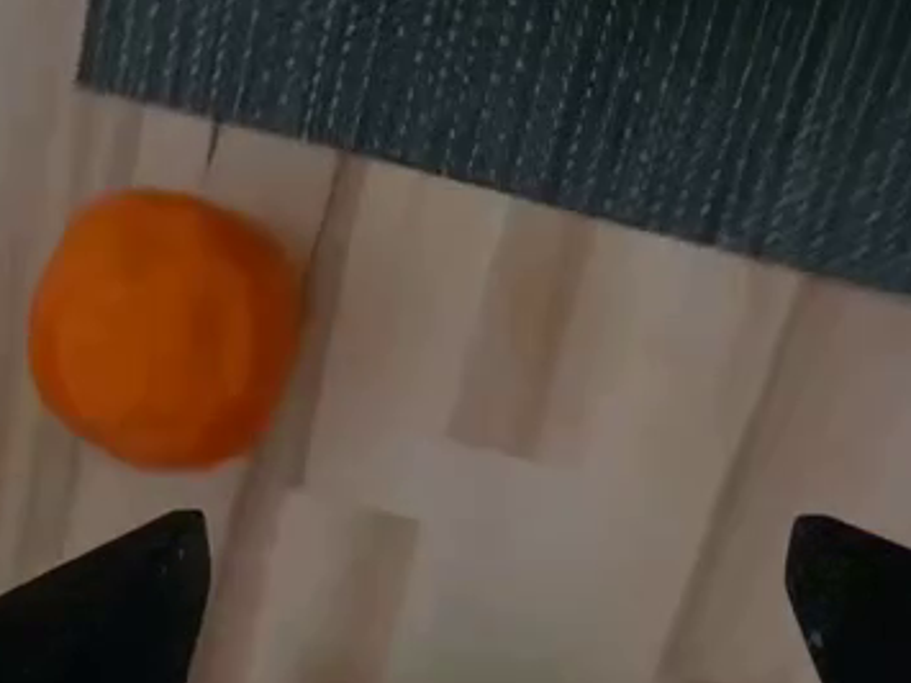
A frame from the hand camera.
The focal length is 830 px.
Question: Not the length, the width: how wide is the orange fruit at pixel (168, 329) (centimetres)? Round it. Answer in a sentence.
Answer: I'd estimate 7 centimeters.

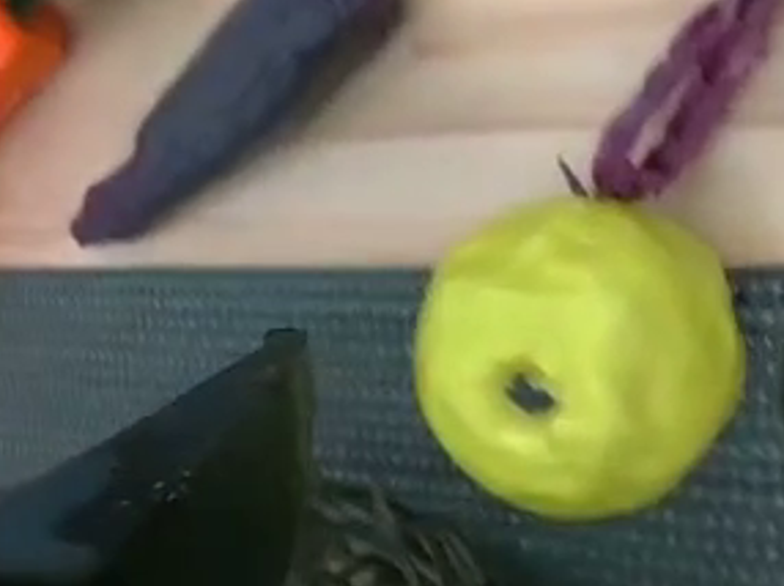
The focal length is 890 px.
Question: Not the length, the width: how wide is the fruit at pixel (579, 360) (centimetres)? Round it. Answer in a sentence.
Answer: I'd estimate 8 centimeters.

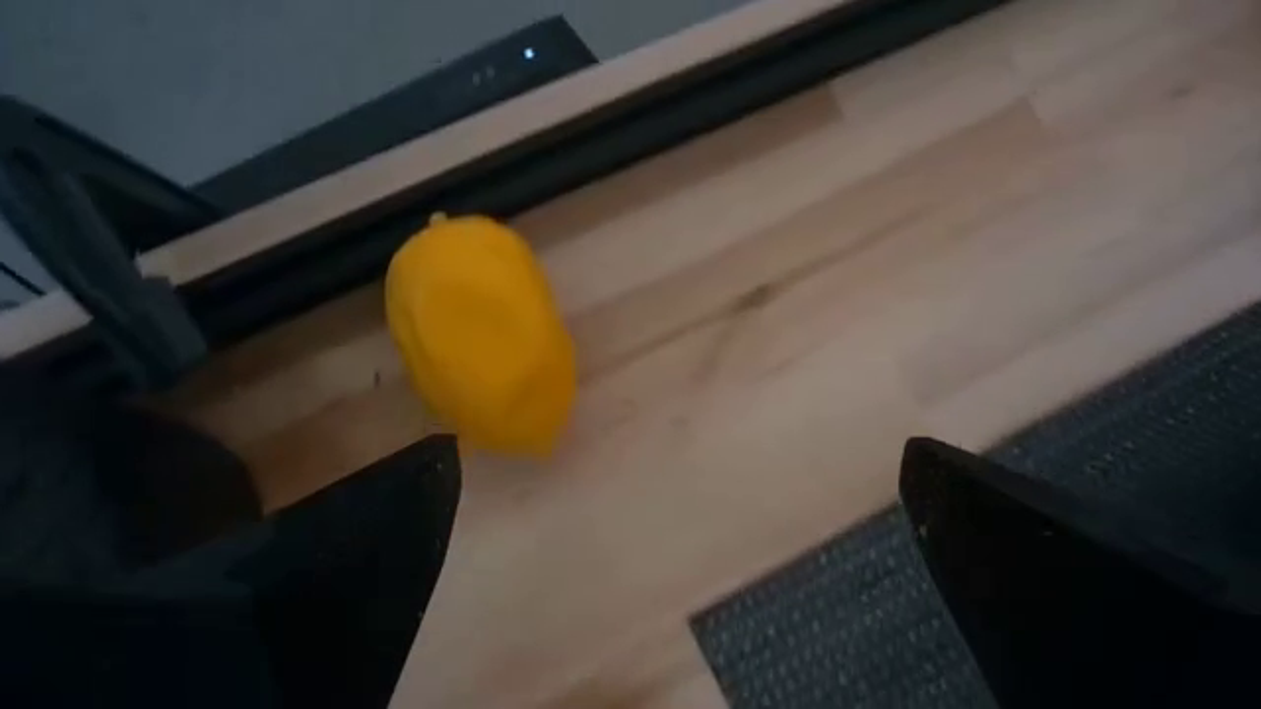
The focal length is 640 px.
Question: Not the length, the width: how wide is the yellow lemon at pixel (481, 359) (centimetres)? Round it. Answer in a sentence.
Answer: I'd estimate 5 centimeters.

